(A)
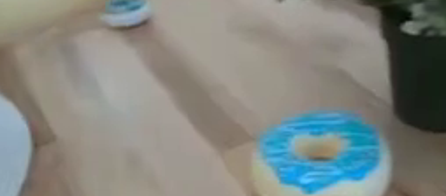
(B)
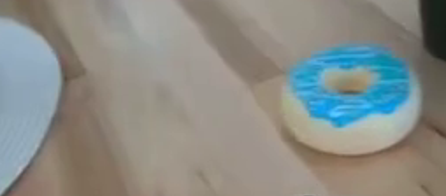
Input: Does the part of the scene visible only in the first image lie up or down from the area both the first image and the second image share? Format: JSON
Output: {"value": "up"}
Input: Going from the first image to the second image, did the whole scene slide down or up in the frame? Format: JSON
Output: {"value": "up"}
